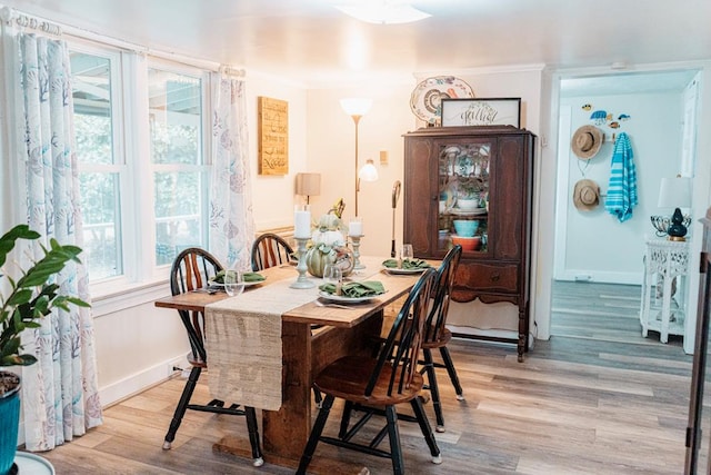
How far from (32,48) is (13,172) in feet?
1.97

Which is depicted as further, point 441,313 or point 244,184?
point 244,184

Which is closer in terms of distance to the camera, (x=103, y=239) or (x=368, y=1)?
(x=368, y=1)

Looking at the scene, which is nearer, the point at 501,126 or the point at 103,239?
the point at 103,239

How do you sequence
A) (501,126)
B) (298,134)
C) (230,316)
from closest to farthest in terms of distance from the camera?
(230,316)
(501,126)
(298,134)

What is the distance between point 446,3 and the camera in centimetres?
277

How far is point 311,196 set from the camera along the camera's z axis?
5512mm

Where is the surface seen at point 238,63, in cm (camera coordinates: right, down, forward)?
(-86, -127, 442)

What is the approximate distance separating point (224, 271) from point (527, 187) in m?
2.33

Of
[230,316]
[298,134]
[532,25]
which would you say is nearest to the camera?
[230,316]

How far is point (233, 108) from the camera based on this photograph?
14.1ft

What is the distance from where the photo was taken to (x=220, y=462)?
111 inches

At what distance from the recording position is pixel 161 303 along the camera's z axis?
2668 millimetres

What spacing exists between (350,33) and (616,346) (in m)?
3.19

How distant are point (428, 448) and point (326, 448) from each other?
50 cm

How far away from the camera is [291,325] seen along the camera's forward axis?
2676 mm

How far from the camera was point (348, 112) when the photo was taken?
4867 millimetres

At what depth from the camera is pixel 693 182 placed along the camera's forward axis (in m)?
4.57

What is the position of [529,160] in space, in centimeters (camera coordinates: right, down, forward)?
(123, -54, 427)

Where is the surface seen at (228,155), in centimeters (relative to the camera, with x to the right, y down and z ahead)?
(-90, -58, 426)

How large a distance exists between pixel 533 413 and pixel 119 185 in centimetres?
280

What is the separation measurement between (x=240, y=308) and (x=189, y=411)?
3.87 ft

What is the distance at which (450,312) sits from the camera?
16.4 feet
